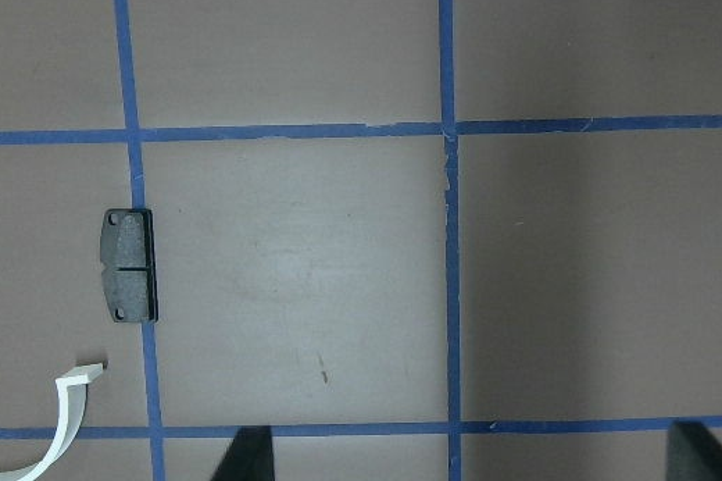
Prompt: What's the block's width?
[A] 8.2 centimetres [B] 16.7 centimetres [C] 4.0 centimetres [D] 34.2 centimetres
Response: [C]

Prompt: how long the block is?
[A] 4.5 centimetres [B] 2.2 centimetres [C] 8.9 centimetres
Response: [C]

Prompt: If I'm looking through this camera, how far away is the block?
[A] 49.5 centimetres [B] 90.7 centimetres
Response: [A]

